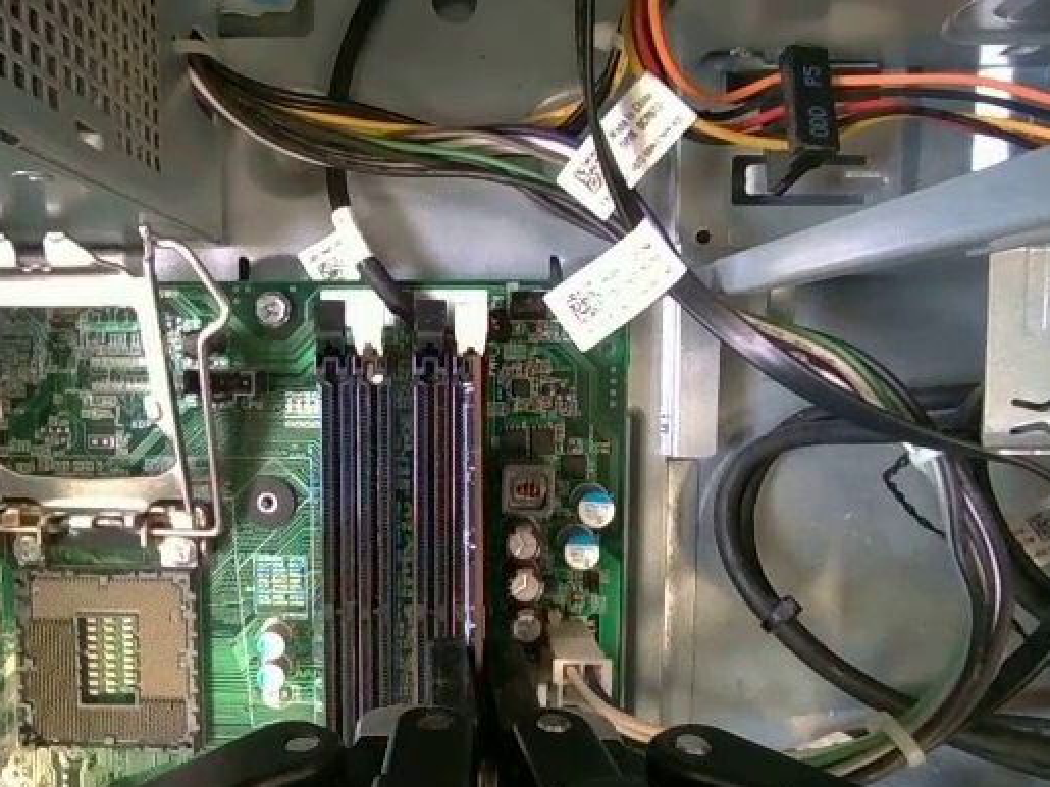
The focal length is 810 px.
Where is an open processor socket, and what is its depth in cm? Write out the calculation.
Pixel: (105, 661)
Opposite edges: (25, 659), (196, 659)
Size in the image = 196 - 25 = 171 px
Actual size ≈ 4.0 cm
Distance = focal length · actual size / size in the image = 810 · 4.0 / 171 = 18.9 cm
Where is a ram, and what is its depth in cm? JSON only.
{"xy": [476, 531], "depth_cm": 16.4}
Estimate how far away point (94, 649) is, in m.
0.186
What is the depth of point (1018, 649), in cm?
14.8
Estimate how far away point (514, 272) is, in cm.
18.7
